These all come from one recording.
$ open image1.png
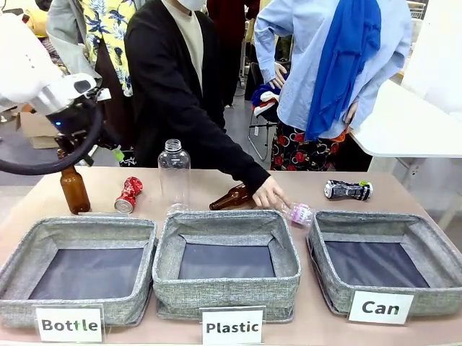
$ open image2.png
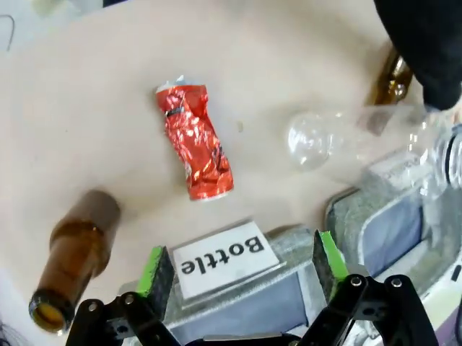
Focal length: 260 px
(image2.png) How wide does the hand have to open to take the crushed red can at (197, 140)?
4.7 cm
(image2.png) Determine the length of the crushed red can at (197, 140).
11.9 cm
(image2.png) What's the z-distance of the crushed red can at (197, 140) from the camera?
26.4 cm
